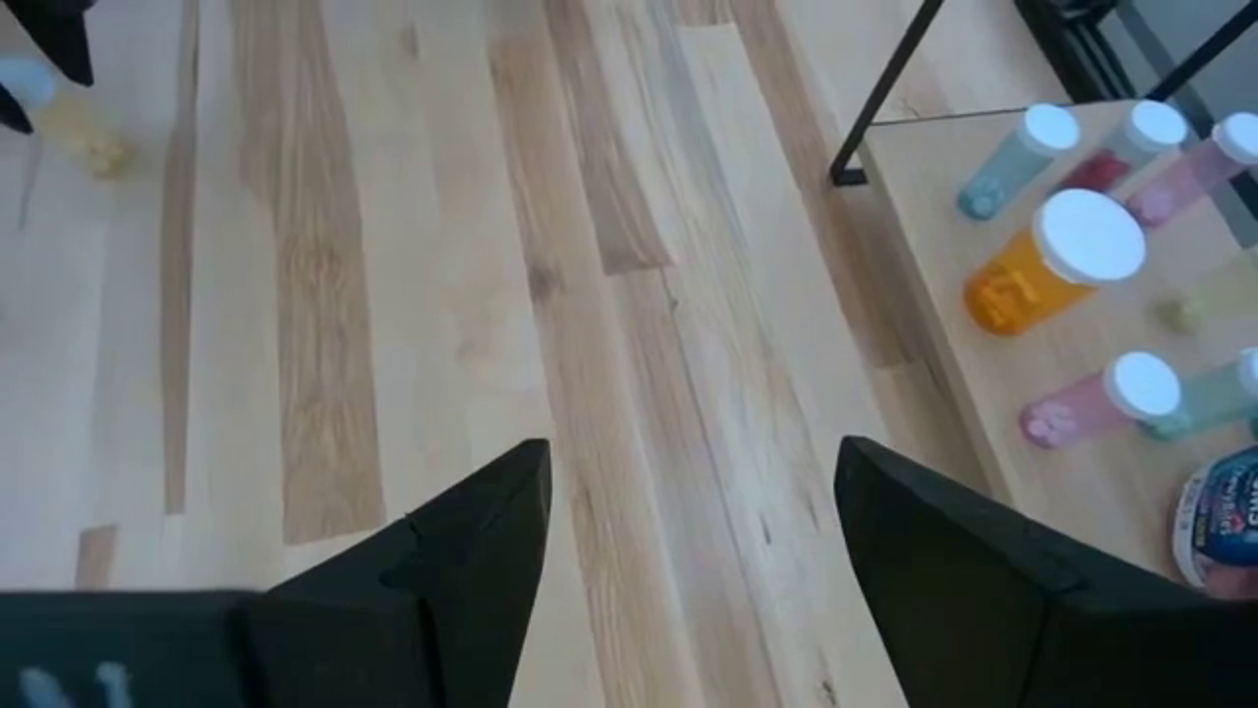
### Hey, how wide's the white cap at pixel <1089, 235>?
Looks like 44 mm.

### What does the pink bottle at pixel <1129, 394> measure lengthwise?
65 mm end to end.

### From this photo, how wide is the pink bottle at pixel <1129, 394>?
About 24 mm across.

